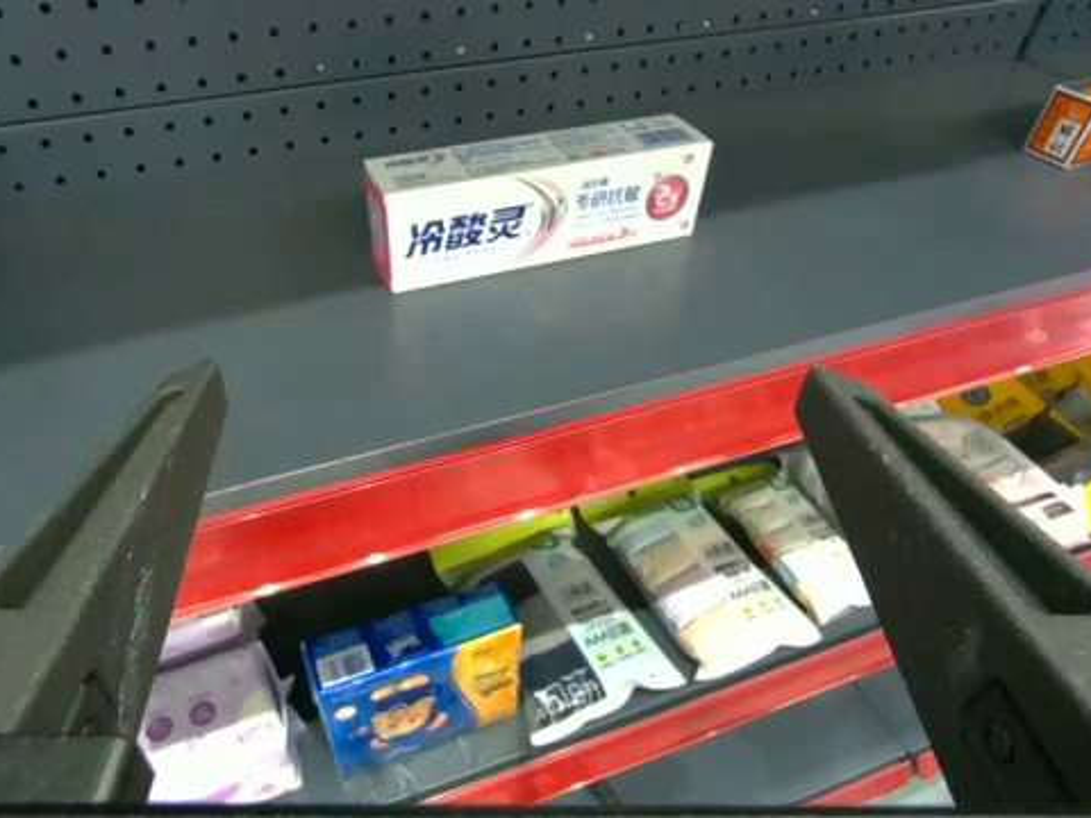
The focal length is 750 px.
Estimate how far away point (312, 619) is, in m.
0.76
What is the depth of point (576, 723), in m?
0.64
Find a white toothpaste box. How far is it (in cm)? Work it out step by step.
Location: (535, 203)
Edges: (532, 135), (552, 263)
Size in the image = √((552 - 532)² + (263 - 135)²) = 130 px
True size ≈ 7.1 cm
Distance from the camera = focal length × true size / size in the image = 750 × 7.1 / 130 = 41.0 cm
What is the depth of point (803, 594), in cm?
73.3
